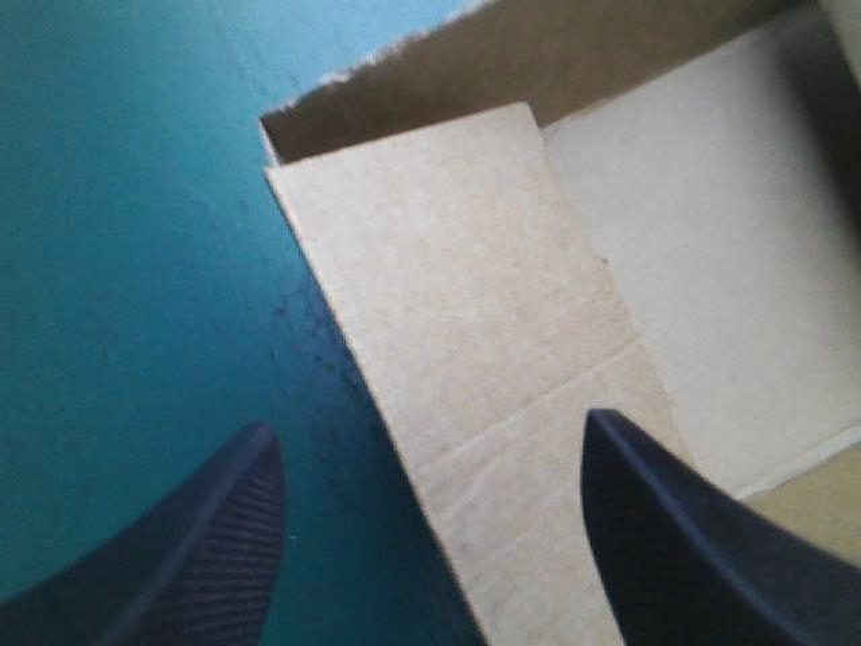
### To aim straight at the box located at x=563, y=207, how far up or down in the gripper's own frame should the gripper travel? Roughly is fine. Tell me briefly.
Should be 22 millimetres up.

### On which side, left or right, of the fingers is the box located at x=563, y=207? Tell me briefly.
Confirmed: right.

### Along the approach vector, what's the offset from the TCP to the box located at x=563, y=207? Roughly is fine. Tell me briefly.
I'd say 105 millimetres.

